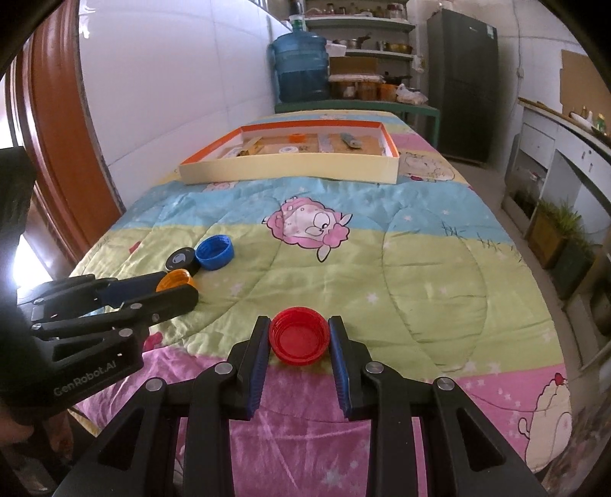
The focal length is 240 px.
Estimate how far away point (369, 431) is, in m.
0.085
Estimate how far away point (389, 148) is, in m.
0.295
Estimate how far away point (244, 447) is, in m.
0.084
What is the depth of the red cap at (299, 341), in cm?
12.0
